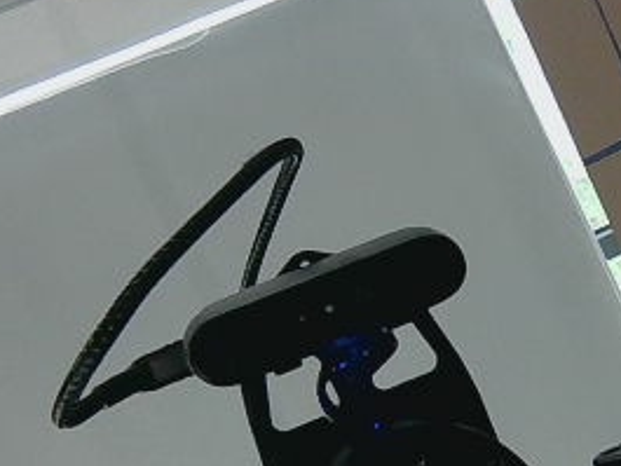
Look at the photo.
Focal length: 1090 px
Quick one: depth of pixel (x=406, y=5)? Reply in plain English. The z-distance from the camera to pixel (x=406, y=5) is 248.6 centimeters.
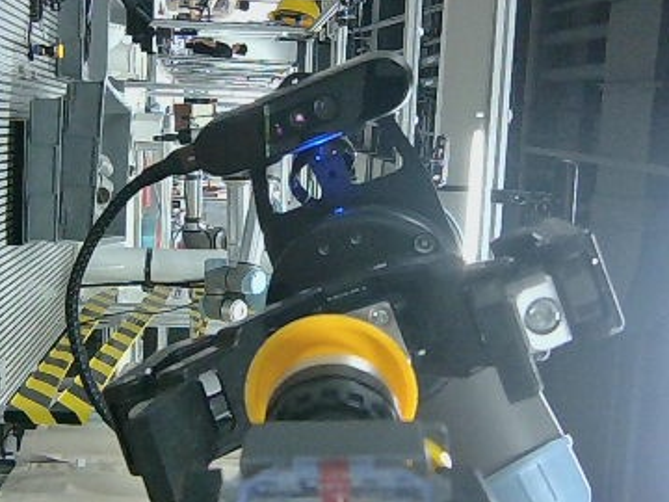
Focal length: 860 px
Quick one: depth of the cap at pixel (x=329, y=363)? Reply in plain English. The z-distance from the camera to the cap at pixel (x=329, y=363) is 18.6 centimeters.
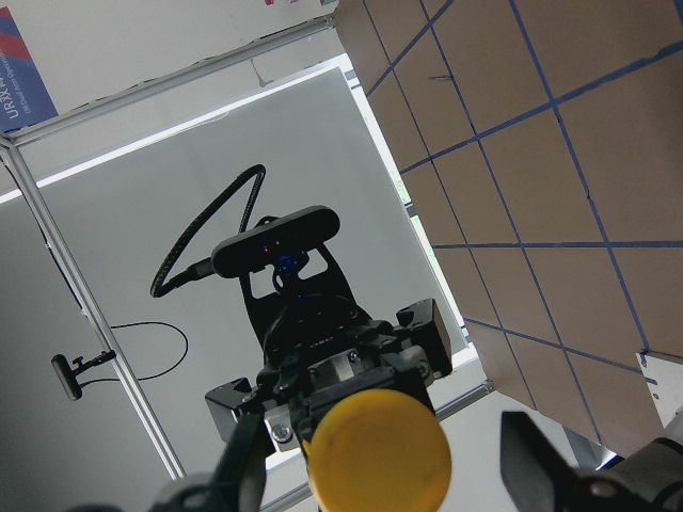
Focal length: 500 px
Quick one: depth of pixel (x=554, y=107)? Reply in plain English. The z-distance from the camera to pixel (x=554, y=107) is 75.8 centimeters.
